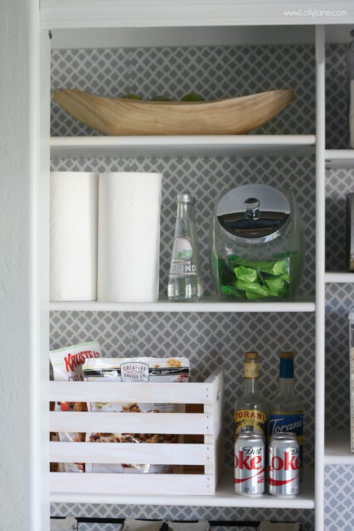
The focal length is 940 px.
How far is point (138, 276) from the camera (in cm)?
200.2
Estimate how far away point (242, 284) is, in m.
1.99
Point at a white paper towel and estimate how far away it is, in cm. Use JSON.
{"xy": [74, 236], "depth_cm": 202.7}
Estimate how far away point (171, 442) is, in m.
2.00
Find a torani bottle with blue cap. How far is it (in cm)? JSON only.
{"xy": [287, 405], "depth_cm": 212.1}
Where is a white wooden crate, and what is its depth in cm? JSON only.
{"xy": [140, 425], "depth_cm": 197.3}
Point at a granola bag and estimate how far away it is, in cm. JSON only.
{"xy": [71, 373], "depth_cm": 208.5}
